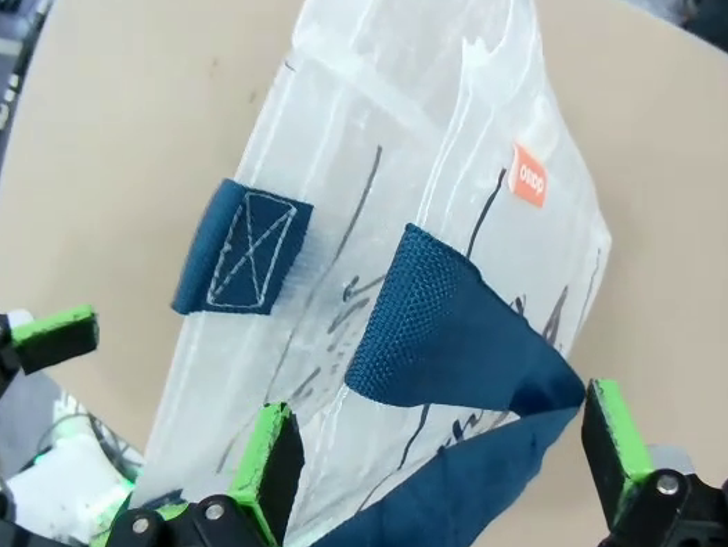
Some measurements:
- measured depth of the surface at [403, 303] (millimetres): 121
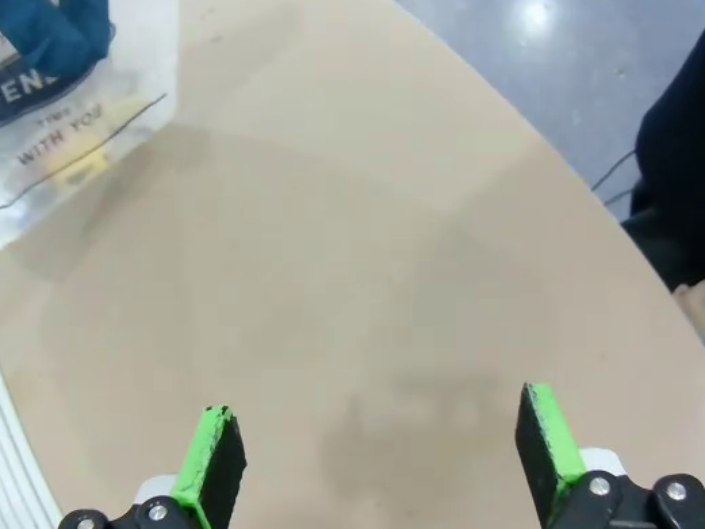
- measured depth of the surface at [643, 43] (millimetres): 1519
